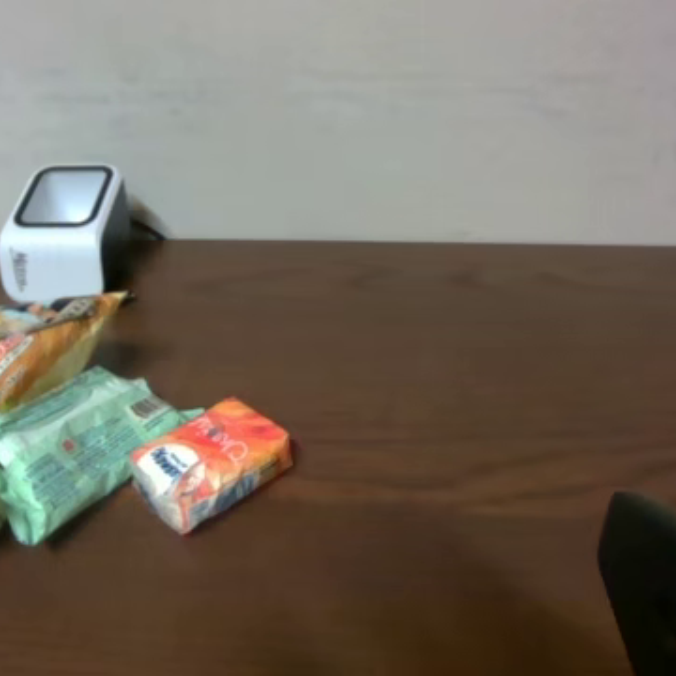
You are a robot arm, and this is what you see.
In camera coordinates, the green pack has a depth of 0.307 metres.
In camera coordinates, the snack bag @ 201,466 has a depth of 0.297 metres.
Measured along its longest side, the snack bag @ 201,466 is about 0.075 metres.
